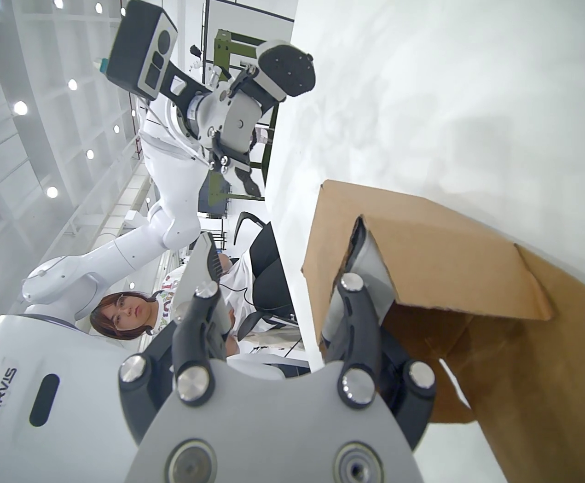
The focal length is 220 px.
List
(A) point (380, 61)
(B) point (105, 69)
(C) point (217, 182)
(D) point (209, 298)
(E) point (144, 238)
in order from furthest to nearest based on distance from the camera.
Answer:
1. (C) point (217, 182)
2. (E) point (144, 238)
3. (A) point (380, 61)
4. (B) point (105, 69)
5. (D) point (209, 298)

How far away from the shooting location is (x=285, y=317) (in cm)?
85.1

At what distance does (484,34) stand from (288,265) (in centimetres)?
42.8

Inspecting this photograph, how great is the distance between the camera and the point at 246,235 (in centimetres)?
120.4

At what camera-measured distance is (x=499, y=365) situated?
0.352ft

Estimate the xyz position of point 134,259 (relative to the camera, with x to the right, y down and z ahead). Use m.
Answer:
(-0.369, 0.042, 0.492)

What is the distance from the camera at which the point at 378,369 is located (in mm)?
63

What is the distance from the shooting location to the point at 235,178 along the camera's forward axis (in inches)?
8.18

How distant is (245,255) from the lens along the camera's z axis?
0.977m

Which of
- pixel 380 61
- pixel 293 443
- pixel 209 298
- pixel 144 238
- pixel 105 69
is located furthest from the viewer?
pixel 144 238

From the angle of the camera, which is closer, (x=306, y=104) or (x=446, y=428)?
(x=446, y=428)

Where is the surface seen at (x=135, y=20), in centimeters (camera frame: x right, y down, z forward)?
(-11.6, -16.2, 13.3)

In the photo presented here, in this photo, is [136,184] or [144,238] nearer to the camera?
[144,238]

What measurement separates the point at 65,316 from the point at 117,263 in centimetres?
14.0

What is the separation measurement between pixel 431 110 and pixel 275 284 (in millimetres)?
697

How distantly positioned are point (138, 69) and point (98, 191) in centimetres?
604.6

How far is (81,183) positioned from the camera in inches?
156.41

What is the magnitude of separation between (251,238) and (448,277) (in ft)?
3.630

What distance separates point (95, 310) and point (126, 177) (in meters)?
5.965

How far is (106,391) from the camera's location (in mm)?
332

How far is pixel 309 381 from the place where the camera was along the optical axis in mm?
61

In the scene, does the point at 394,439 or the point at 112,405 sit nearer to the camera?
the point at 394,439

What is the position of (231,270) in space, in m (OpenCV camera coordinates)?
(-0.283, 0.125, 1.008)
